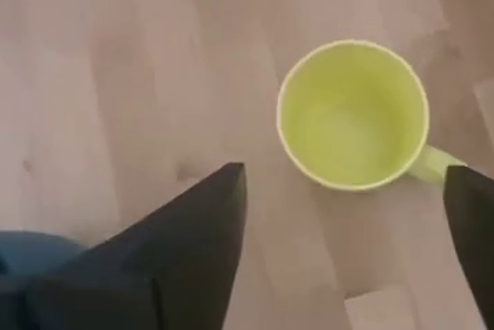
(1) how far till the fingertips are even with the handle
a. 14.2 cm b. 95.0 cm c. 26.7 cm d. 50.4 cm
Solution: a. 14.2 cm
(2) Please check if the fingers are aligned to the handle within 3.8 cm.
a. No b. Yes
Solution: a. No
